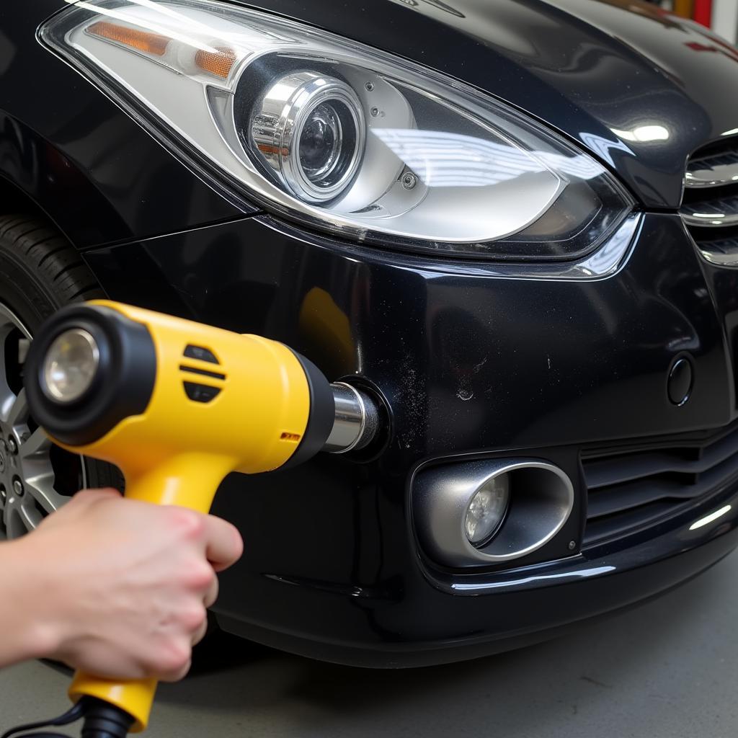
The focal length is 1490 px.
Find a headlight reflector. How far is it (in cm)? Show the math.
Position in the image: (310, 133)
Endpoints: (291, 73), (330, 198)
Size in pixels = sqrt((330 - 291)^2 + (198 - 73)^2) = 131 px
Actual size ≈ 10.0 cm
Distance from the camera = focal length * actual size / size in pixels = 1490 * 10.0 / 131 = 113.7 cm
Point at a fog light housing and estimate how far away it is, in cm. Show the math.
Position in the image: (489, 509)
Endpoints: (412, 519), (574, 498)
Size in pixels = sqrt((574 - 412)^2 + (519 - 498)^2) = 163 px
Actual size ≈ 12.7 cm
Distance from the camera = focal length * actual size / size in pixels = 1490 * 12.7 / 163 = 116.1 cm
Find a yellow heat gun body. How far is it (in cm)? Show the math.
Position in the image: (181, 416)
Endpoints: (39, 422), (376, 407)
Size in pixels = sqrt((376 - 39)^2 + (422 - 407)^2) = 337 px
Actual size ≈ 19.3 cm
Distance from the camera = focal length * actual size / size in pixels = 1490 * 19.3 / 337 = 85.3 cm
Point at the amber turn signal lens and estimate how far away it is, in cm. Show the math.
Position in the image: (130, 37)
Endpoints: (89, 27), (166, 47)
Size in pixels = sqrt((166 - 89)^2 + (47 - 27)^2) = 80 px
Actual size ≈ 6.3 cm
Distance from the camera = focal length * actual size / size in pixels = 1490 * 6.3 / 80 = 117.3 cm
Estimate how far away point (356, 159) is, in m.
1.169
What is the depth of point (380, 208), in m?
1.153
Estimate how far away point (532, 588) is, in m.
1.176
